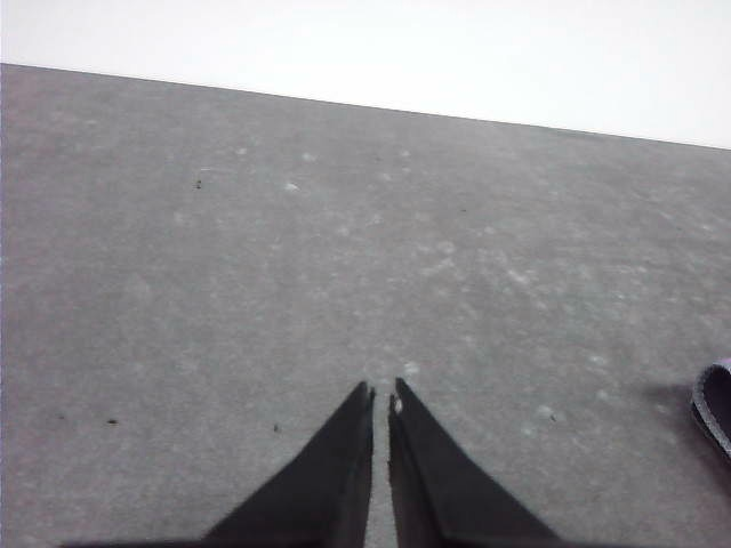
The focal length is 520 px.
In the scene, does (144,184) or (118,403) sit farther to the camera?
(144,184)

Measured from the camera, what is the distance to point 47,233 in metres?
0.350

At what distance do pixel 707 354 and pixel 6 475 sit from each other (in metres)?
0.406

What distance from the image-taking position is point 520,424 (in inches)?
10.97

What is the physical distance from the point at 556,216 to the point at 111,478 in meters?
0.433

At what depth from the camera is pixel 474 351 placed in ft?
1.058

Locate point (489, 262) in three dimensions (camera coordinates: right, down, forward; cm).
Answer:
(8.8, -0.9, 41.7)

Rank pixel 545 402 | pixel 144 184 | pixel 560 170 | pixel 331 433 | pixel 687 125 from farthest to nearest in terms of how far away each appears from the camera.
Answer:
pixel 687 125, pixel 560 170, pixel 144 184, pixel 545 402, pixel 331 433

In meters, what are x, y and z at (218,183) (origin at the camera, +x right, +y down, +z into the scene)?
(-0.141, -0.078, 0.453)

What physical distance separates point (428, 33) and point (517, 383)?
0.527m

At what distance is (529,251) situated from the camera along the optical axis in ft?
1.446

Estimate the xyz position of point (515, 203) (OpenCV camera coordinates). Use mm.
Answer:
(136, -70, 522)

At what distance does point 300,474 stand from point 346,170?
0.459 metres

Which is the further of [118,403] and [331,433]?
[118,403]

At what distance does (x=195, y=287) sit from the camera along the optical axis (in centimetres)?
32.9

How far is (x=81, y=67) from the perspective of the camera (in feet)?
2.101

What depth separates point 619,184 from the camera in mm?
617

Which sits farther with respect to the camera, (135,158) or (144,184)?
(135,158)

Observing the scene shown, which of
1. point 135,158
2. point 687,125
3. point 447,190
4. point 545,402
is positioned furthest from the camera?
point 687,125

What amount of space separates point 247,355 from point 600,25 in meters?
0.667

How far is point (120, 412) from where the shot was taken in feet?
0.798

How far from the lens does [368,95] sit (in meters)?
0.709

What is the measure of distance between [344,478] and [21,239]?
34.9cm
